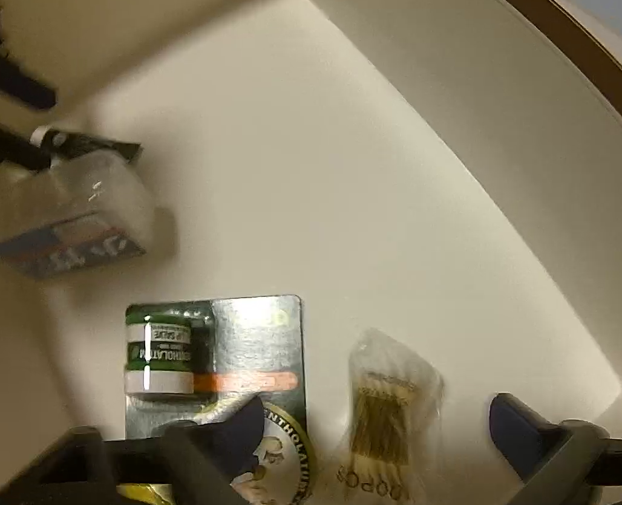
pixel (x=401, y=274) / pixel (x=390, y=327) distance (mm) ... 25
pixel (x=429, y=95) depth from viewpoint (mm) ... 210
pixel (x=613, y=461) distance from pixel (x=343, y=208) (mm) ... 171
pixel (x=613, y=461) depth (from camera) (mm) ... 66
